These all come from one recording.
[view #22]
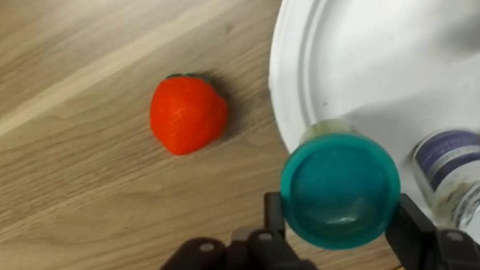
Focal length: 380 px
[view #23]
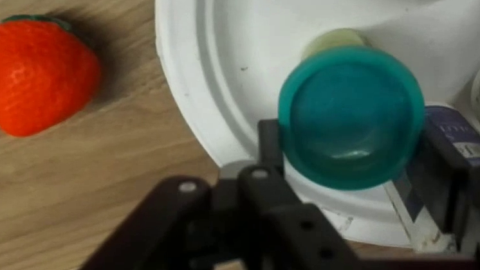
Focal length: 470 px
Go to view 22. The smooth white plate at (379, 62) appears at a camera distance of 226 millimetres.
